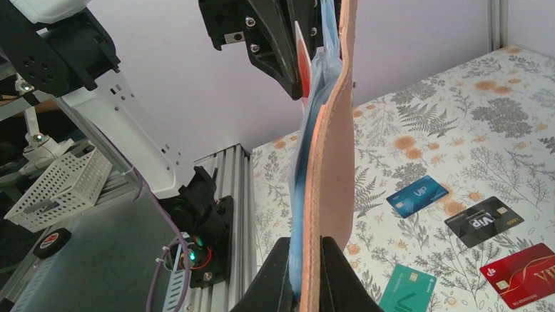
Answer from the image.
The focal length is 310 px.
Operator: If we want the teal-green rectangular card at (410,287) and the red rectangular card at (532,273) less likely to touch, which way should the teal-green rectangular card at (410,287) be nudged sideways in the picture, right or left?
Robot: left
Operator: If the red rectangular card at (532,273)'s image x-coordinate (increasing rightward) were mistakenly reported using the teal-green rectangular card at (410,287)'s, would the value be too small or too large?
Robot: too small
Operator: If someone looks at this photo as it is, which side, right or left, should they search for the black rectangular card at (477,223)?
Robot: right
